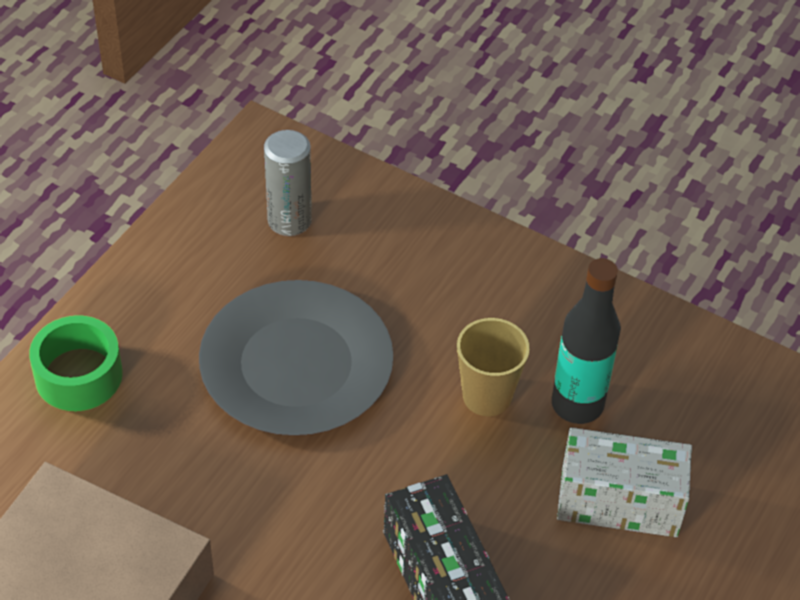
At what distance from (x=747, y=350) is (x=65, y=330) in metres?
0.776

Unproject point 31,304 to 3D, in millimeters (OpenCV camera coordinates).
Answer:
(-684, 8, 3143)

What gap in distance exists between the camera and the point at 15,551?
1.674 meters

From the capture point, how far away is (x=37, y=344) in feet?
6.117

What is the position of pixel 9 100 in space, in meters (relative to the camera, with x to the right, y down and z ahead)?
(-0.802, -0.410, 3.477)

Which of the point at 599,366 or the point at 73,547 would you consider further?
the point at 599,366

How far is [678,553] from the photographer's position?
5.827 feet

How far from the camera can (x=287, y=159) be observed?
6.346ft

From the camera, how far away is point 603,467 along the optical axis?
1749 millimetres

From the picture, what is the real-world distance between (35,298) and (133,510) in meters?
1.517

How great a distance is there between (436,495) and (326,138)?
59.7 centimetres

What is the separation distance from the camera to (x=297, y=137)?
1.955 m

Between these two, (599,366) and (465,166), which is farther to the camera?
(465,166)

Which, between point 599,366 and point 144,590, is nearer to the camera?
point 144,590

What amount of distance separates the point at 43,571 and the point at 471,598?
0.420 metres

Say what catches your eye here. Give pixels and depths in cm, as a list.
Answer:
- bottle (588,348): 177.0 cm

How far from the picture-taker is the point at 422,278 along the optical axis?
200.2cm

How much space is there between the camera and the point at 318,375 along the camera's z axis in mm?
1903
